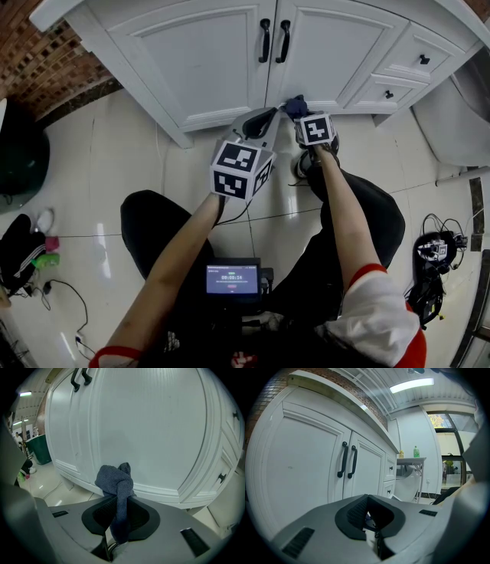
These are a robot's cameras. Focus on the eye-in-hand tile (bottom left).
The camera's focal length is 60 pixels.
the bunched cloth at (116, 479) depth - 10.1 centimeters
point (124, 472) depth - 10.6 centimeters
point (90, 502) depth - 6.5 centimeters
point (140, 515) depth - 6.2 centimeters
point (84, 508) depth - 5.1 centimeters
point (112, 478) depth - 10.1 centimeters
